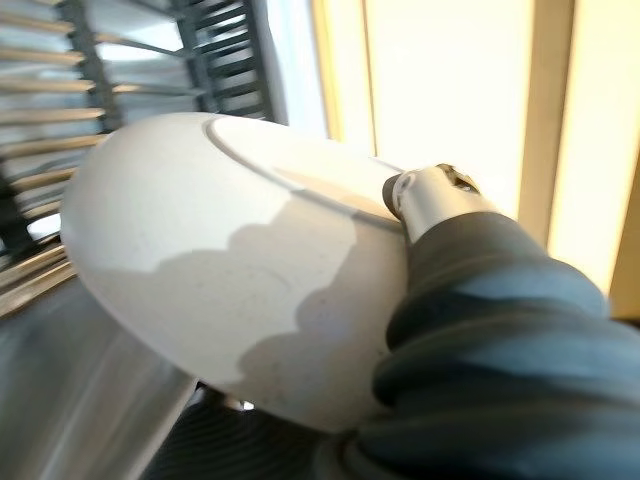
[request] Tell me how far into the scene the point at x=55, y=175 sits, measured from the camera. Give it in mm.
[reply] 165 mm
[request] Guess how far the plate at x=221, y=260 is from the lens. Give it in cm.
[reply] 8 cm
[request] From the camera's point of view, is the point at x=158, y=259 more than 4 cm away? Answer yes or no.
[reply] yes
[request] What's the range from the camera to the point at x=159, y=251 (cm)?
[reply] 8 cm
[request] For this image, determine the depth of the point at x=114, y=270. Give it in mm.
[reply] 78 mm
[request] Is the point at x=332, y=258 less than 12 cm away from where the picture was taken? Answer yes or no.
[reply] yes
